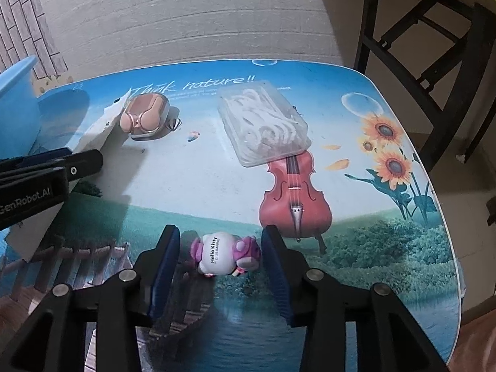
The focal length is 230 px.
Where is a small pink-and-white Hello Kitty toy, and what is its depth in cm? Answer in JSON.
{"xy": [220, 254], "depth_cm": 10.7}
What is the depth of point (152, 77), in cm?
29.4
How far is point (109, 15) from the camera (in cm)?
59.8
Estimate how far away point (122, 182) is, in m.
0.171
